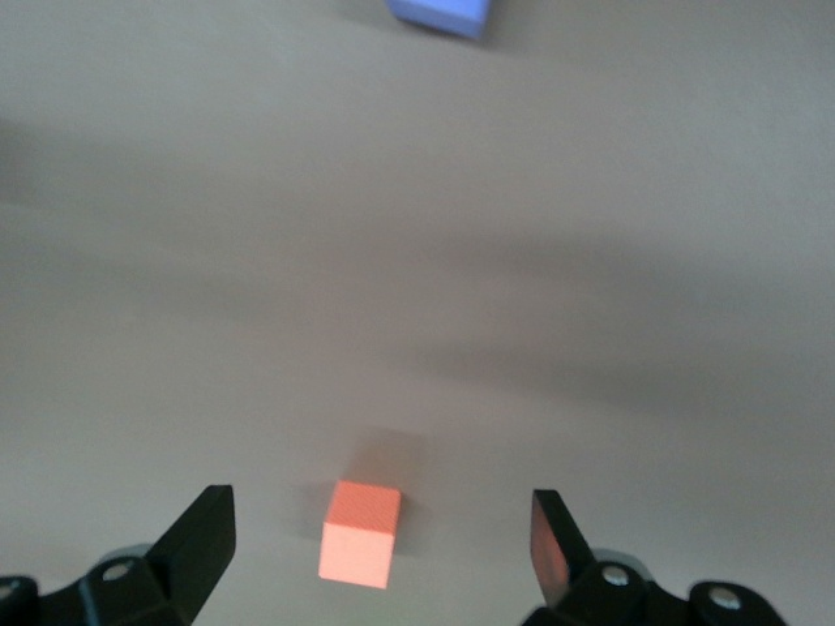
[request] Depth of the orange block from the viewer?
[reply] 438 mm
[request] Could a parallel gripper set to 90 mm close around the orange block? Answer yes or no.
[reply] Yes
